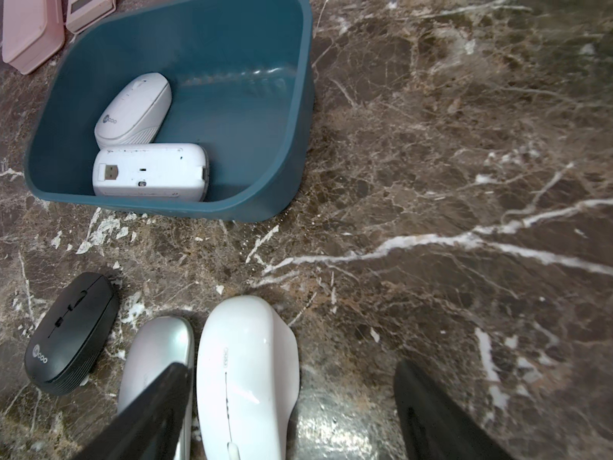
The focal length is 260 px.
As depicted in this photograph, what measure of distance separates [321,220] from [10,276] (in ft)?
1.188

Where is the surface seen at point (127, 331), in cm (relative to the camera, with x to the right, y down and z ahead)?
(-16.0, 8.4, 21.7)

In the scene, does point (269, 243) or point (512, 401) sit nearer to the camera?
point (512, 401)

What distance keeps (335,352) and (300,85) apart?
6.27 inches

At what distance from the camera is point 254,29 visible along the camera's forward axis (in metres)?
0.211

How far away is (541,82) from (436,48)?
2.89 inches

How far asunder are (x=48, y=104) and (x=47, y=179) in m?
0.066

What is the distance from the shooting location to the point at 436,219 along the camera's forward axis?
181mm

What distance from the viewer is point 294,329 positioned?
7.28 inches

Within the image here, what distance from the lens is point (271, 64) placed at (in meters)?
0.237

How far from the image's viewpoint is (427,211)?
184 millimetres

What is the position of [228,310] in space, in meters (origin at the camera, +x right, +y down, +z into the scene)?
(-0.055, 0.052, 0.175)

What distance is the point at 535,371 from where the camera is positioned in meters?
0.151

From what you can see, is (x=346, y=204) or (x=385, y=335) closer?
(x=385, y=335)

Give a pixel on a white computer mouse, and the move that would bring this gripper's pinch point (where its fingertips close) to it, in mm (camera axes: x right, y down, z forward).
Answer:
[134, 110], offset (-160, -159, 142)

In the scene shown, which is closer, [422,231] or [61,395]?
[422,231]

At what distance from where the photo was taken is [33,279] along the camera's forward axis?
0.259m

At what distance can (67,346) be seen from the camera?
19.5 centimetres
